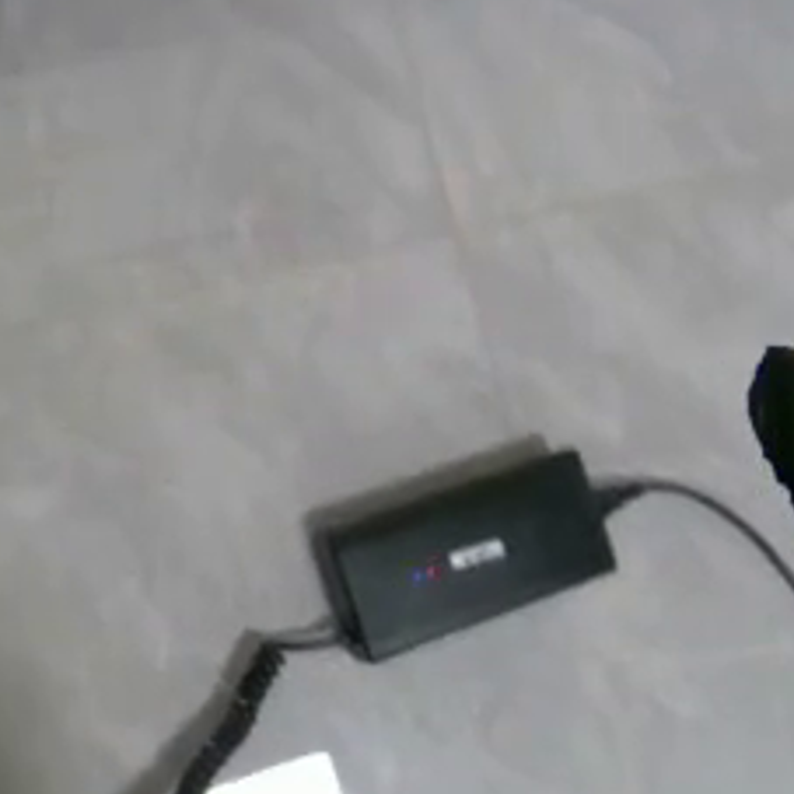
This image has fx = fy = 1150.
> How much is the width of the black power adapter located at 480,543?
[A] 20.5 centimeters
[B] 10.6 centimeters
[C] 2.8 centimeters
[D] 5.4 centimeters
[B] 10.6 centimeters
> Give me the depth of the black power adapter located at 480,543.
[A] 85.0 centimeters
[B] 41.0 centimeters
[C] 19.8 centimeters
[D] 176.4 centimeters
[A] 85.0 centimeters
